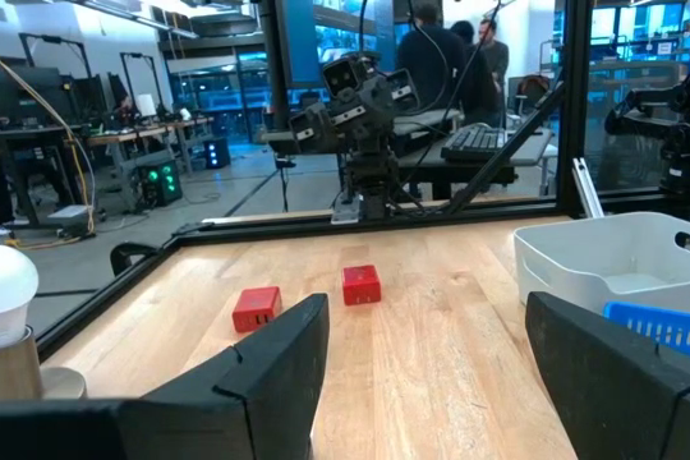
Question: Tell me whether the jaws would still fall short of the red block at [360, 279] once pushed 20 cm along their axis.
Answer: Yes.

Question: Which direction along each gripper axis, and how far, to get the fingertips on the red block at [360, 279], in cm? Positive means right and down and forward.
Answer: -4.5, 17.4, 37.2

